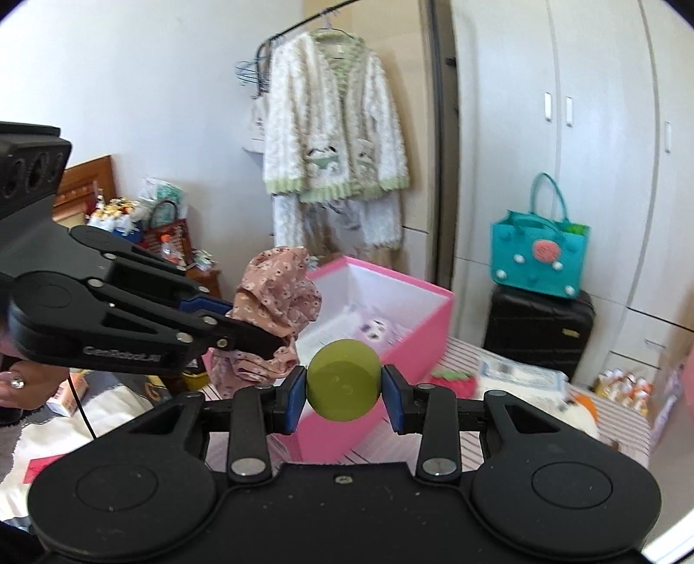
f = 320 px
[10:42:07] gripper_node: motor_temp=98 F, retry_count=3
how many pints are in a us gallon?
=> there are 8 pints in a us gallon.
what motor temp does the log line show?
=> the motor temp in the log is 98 F.
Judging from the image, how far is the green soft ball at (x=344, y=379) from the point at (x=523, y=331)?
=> That's roughly 880 millimetres.
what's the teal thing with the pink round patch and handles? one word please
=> bag
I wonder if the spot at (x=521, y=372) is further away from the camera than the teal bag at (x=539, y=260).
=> Nope.
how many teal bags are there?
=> there is one teal bag.
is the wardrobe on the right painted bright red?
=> no, the wardrobe is white.
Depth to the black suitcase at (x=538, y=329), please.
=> I'd say 814 millimetres.
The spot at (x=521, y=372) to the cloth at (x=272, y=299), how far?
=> 362 millimetres or so.
